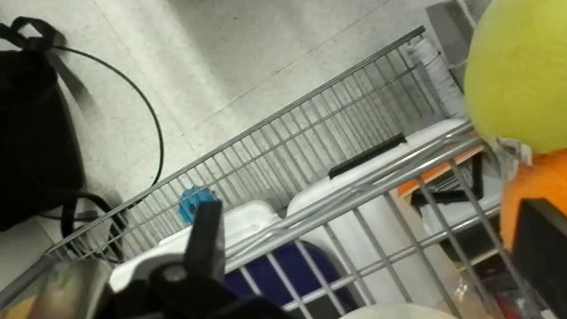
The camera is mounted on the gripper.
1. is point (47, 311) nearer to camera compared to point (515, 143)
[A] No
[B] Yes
B
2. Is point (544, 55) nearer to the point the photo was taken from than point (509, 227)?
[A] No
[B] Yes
B
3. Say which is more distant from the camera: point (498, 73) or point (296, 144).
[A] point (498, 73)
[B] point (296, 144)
B
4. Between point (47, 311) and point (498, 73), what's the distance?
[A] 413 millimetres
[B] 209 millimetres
B
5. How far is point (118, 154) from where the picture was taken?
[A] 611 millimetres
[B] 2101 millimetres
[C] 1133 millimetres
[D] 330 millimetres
C
